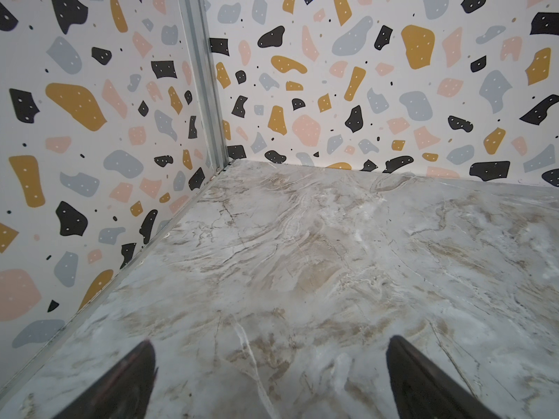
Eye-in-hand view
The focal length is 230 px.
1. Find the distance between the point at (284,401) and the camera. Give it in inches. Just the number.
6.8
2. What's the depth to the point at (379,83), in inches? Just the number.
16.1
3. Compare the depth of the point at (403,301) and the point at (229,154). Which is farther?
point at (229,154)
